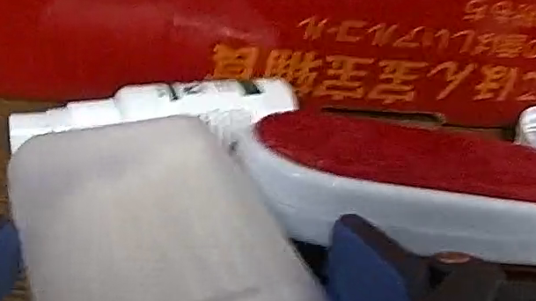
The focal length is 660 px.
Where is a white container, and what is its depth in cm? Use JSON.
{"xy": [225, 106], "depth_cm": 21.8}
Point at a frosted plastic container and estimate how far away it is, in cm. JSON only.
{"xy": [172, 293], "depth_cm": 13.6}
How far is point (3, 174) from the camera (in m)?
0.219
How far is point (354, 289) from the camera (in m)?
0.128
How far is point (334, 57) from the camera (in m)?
0.243
